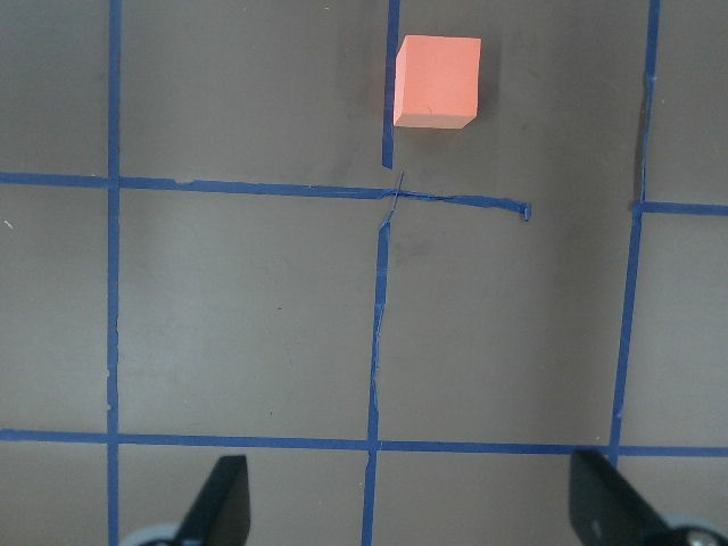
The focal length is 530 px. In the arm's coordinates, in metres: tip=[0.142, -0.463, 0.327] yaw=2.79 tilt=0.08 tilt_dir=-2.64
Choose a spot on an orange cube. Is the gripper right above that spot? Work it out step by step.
Orange cube: pixel (436, 80)
Where the gripper would land: (364, 321)
Error right in the picture ≈ 0.060 m
Error up in the picture ≈ 0.200 m
Picture right, in the arm's axes = (cos(yaw), sin(yaw)) = (cos(2.79), sin(2.79)) = (-0.939, 0.344)
Picture up, in the arm's axes = (-sin(yaw), cos(yaw)) = (-0.344, -0.939)
Move = error right × picture right + error up × picture up = 0.060 × (-0.939, 0.344) + 0.200 × (-0.344, -0.939) = (-0.125, -0.167) m
Goal = tip + move = (0.142, -0.463) + (-0.125, -0.167) = (0.017, -0.630) m
Length of the move = √((-0.125)² + (-0.167)²) = 0.209 m
Lined up (within 0.02 m)? 0.209 ≥ 0.02, so no
